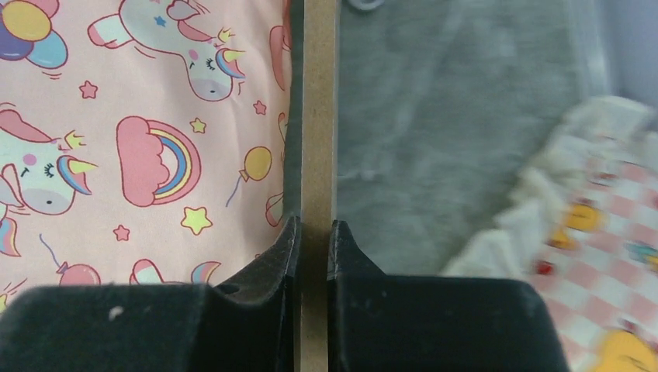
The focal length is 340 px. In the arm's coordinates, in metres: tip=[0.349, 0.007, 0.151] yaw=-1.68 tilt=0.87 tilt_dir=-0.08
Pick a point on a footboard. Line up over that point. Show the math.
Footboard: pixel (318, 116)
Spot straight below the gripper: (335, 206)
Gap right in the image ≈ 0.000 m
Gap up in the image ≈ 0.044 m
Image right, in the arm's axes = (cos(yaw), sin(yaw)) = (cos(-1.68), sin(-1.68)) = (-0.109, -0.994)
Image up, in the arm's axes = (-sin(yaw), cos(yaw)) = (0.994, -0.109)
Move = gap right · image right + gap up · image up = 0.000 · (-0.109, -0.994) + 0.044 · (0.994, -0.109) = (0.044, -0.005) m
New position = tip + move = (0.349, 0.007) + (0.044, -0.005) = (0.393, 0.002) m
Length of the move = √(0.044² + (-0.005)²) = 0.044 m
Lined up before moving (within 0.02 m)? 0.044 ≥ 0.02, so no
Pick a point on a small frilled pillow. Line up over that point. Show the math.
Small frilled pillow: pixel (597, 256)
Spot straight below the gripper: (335, 206)
Gap right in the image ≈ 0.177 m
Gap up in the image ≈ -0.030 m
Image right, in the arm's axes = (cos(yaw), sin(yaw)) = (cos(-1.68), sin(-1.68)) = (-0.109, -0.994)
Image up, in the arm's axes = (-sin(yaw), cos(yaw)) = (0.994, -0.109)
Move = gap right · image right + gap up · image up = 0.177 · (-0.109, -0.994) + (-0.030) · (0.994, -0.109) = (-0.049, -0.173) m
New position = tip + move = (0.349, 0.007) + (-0.049, -0.173) = (0.300, -0.166) m
Length of the move = √((-0.049)² + (-0.173)²) = 0.180 m
Lined up before moving (within 0.02 m)? 0.180 ≥ 0.02, so no
